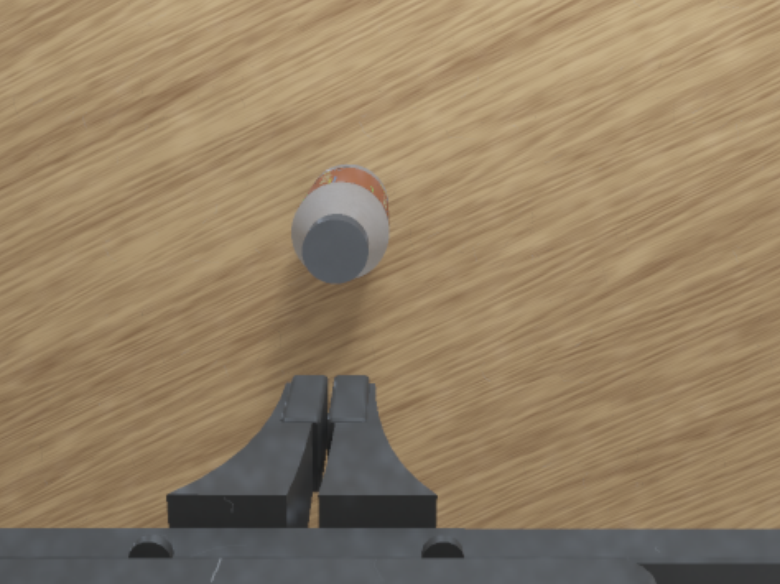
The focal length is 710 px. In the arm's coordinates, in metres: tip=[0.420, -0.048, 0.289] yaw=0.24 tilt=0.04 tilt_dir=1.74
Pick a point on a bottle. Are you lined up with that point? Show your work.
Bottle: pixel (343, 224)
Where the gripper would land: (364, 199)
Offset right in the image ≈ -0.008 m
Offset up in the image ≈ -0.005 m
Image right, in the arm's axes = (cos(yaw), sin(yaw)) = (cos(0.24), sin(0.24)) = (0.971, 0.238)
Image up, in the arm's axes = (-sin(yaw), cos(yaw)) = (-0.238, 0.971)
Move = offset right · image right + offset up · image up = -0.008 · (0.971, 0.238) + (-0.005) · (-0.238, 0.971) = (-0.007, -0.007) m
New position = tip + move = (0.420, -0.048) + (-0.007, -0.007) = (0.413, -0.055) m
Distance to move = √((-0.007)² + (-0.007)²) = 0.010 m
Lined up (within 0.02 m)? 0.010 < 0.02, so yes
